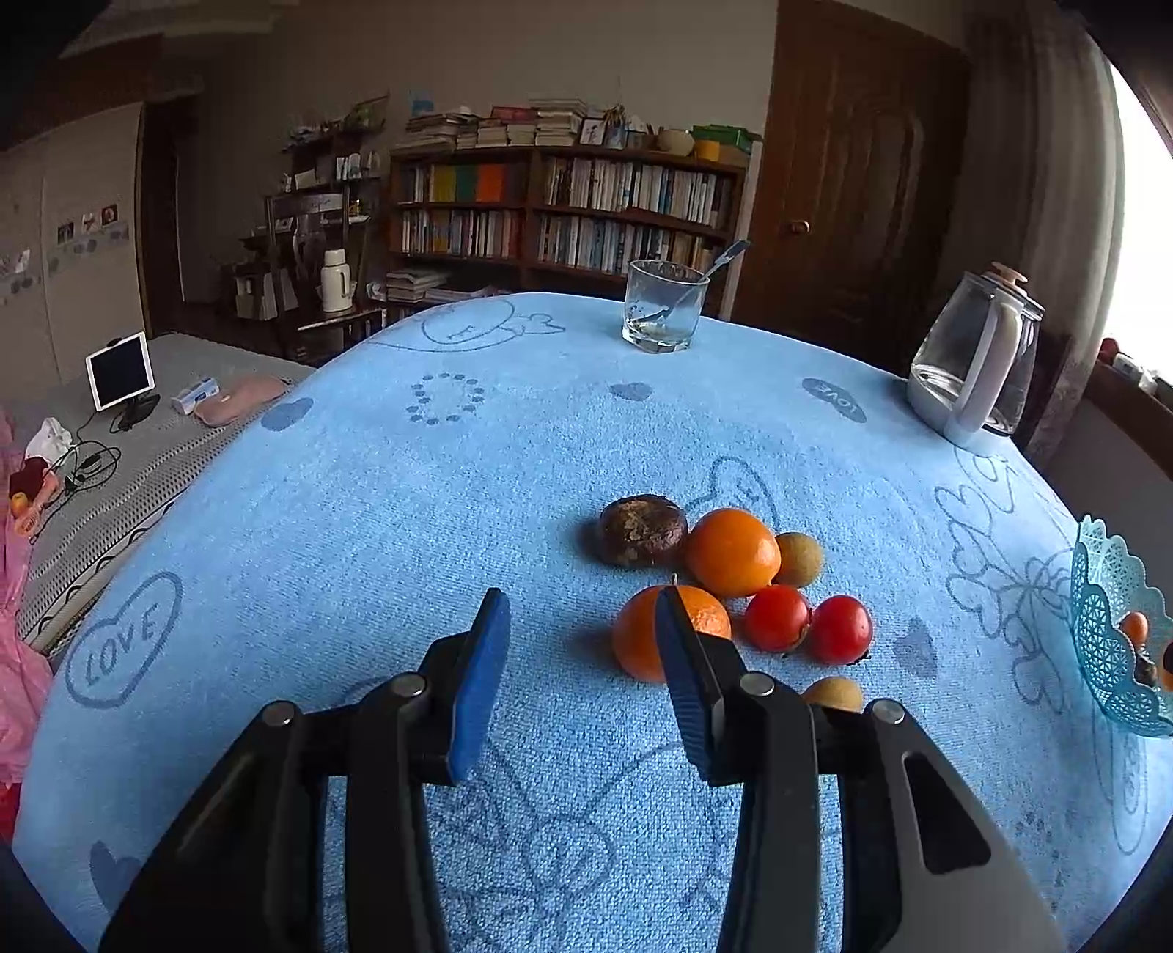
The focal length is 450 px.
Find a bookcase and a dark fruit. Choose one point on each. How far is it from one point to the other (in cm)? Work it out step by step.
Bookcase: pixel (506, 216), depth ≈ 170.2 cm
Dark fruit: pixel (637, 531), depth ≈ 18.2 cm
Offset in the image plane ≈ 123.2 cm
Depth offset = 170.2 − 18.2 = 152.0 cm
Distance = √(offset in the image plane² + depth offset²) = √(123.2² + 152.0²) = 195.7 cm
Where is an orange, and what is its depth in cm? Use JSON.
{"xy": [633, 636], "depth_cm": 13.9}
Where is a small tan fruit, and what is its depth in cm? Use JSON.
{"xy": [833, 693], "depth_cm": 12.7}
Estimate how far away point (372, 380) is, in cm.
27.9
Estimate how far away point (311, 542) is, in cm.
17.1
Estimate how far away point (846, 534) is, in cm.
22.5
